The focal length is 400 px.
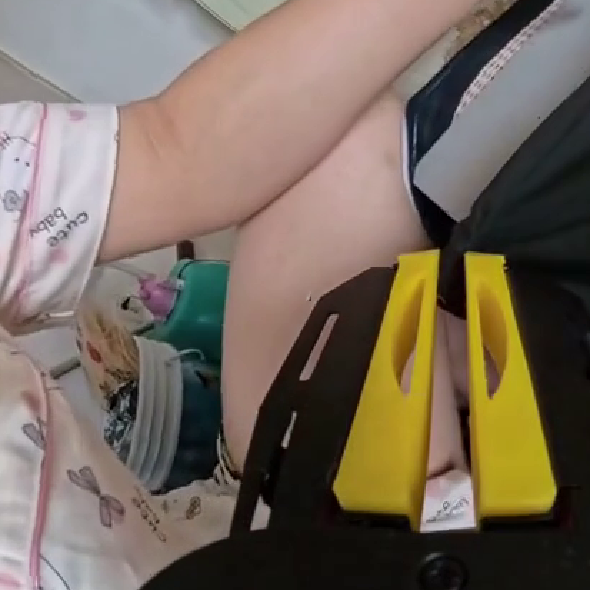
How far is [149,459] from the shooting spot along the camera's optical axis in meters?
0.979

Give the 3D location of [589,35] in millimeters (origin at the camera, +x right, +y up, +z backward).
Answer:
(196, 192, -198)

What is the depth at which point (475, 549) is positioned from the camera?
4.7 centimetres

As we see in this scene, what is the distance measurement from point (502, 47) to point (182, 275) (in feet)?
4.374

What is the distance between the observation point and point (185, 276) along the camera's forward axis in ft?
4.769

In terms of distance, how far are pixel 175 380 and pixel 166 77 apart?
8.394 ft

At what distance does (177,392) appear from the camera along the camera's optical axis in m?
0.997

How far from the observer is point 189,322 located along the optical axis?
1417mm

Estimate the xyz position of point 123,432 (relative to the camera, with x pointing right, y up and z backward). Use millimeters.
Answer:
(-439, -328, -967)

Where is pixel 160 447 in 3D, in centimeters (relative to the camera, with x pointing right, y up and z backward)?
(-35.2, -37.0, -98.5)

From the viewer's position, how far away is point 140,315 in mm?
1607

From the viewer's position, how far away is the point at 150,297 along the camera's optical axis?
56.55 inches

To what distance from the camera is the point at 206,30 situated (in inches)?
102.12

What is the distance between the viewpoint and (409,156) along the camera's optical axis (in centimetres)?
29.8
